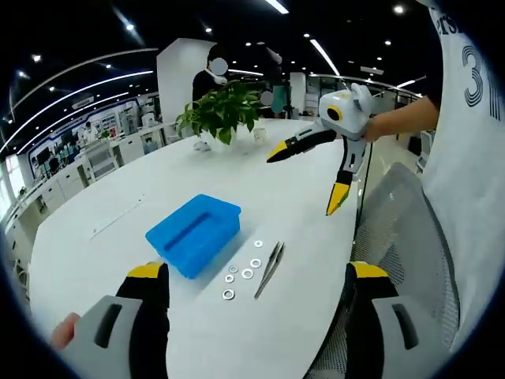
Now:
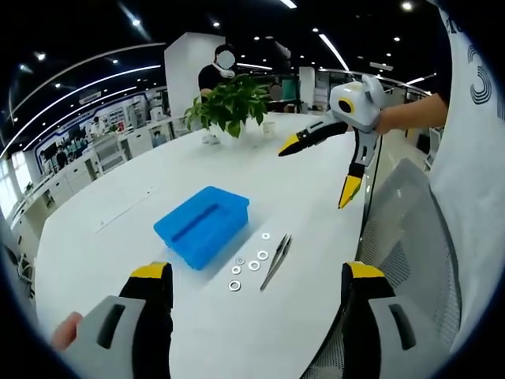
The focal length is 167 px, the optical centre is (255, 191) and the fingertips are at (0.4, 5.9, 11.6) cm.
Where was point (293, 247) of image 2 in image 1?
[285, 255]
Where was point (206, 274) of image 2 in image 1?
[199, 283]
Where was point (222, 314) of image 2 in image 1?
[216, 322]
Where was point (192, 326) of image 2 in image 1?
[188, 331]
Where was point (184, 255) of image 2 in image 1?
[176, 264]
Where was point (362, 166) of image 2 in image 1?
[350, 173]
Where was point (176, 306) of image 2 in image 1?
[172, 308]
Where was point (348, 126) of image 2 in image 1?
[337, 134]
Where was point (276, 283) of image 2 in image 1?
[270, 291]
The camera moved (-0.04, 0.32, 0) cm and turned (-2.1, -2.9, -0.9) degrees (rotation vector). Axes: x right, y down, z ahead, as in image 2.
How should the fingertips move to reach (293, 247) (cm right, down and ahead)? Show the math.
In image 1: (285, 255)
Lens distortion: small
Without the rotation = (285, 255) rotated by (2.1, 2.9, 0.9) degrees = (292, 249)
Disparity in y = 249 - 247 = 2 px, too small to triangulate
Depth ≈ 28.6 cm
Right of the camera ≈ 6.8 cm
Down from the camera ≈ 10.2 cm
From the fingertips = (right, down, depth) - fingertips = (6.8, 10.2, 28.6) - (0.4, 5.9, 11.6) = (6.4, 4.3, 17.0) cm
Between the fingers? no
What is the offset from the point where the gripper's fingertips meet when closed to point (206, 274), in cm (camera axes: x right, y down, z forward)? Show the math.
In image 1: (199, 283)
Lens distortion: too large to triangulate
Depth ≈ 24.8 cm
Right of the camera ≈ -8.3 cm
Down from the camera ≈ 14.0 cm
From the fingertips = (right, down, depth) - fingertips = (-8.3, 14.0, 24.8) - (0.4, 5.9, 11.6) = (-8.7, 8.1, 13.2) cm
Between the fingers? no
